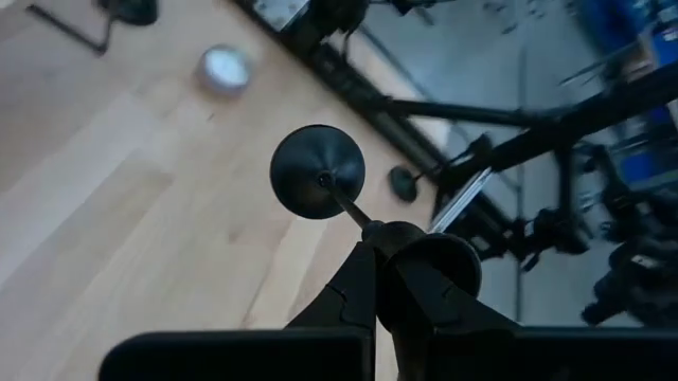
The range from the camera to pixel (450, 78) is 2759 millimeters.
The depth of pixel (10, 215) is 276 millimeters.
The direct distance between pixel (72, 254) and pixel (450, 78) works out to 2879 millimeters.
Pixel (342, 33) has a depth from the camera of 508 millimeters.
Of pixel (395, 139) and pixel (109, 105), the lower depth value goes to pixel (109, 105).
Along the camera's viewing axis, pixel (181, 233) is 352 millimeters out.
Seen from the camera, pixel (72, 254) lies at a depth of 291 millimeters.
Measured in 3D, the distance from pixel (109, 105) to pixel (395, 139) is 424 millimeters.
